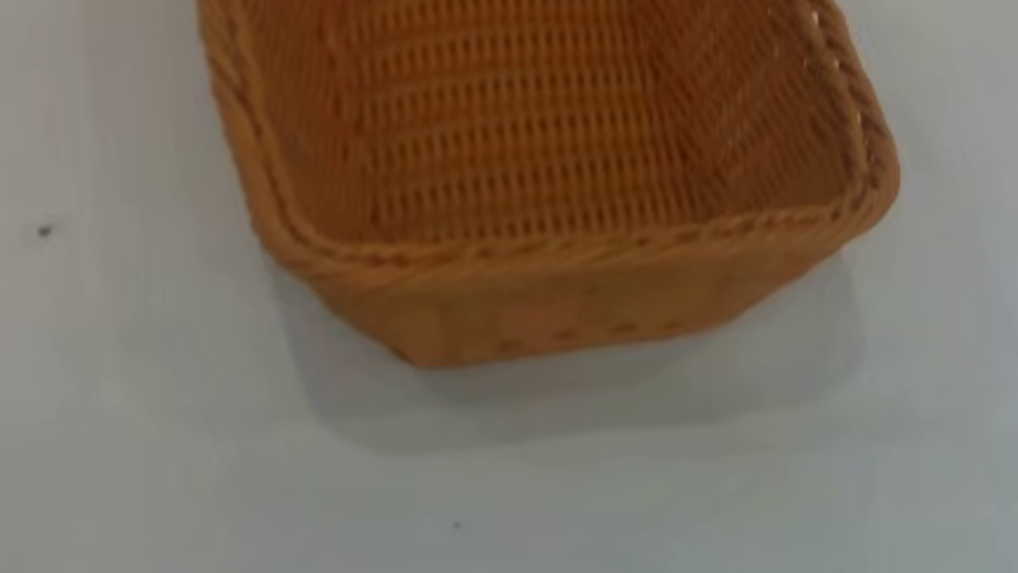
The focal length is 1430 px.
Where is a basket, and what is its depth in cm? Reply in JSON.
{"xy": [543, 112], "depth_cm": 55.5}
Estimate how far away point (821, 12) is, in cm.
46.8
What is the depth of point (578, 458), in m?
0.493
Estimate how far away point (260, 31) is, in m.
0.456
